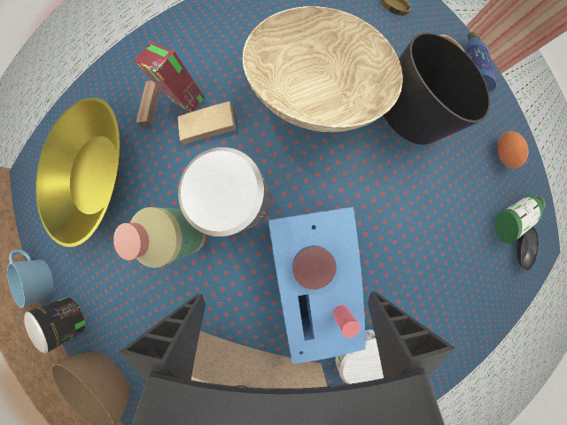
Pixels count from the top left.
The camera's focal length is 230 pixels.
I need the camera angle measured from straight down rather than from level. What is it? 1 deg
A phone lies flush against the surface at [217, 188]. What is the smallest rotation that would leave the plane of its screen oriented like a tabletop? 0 deg
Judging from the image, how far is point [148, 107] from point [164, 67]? 11 cm
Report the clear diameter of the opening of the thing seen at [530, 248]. 9 cm
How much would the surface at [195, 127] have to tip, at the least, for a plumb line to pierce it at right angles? 0 deg
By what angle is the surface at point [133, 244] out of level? 0 deg
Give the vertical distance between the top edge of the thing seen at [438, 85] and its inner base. 10 cm
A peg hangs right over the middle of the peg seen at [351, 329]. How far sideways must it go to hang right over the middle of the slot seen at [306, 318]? 4 cm
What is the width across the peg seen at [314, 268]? 4 cm
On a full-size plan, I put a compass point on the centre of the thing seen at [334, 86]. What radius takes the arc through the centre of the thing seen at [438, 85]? 15 cm
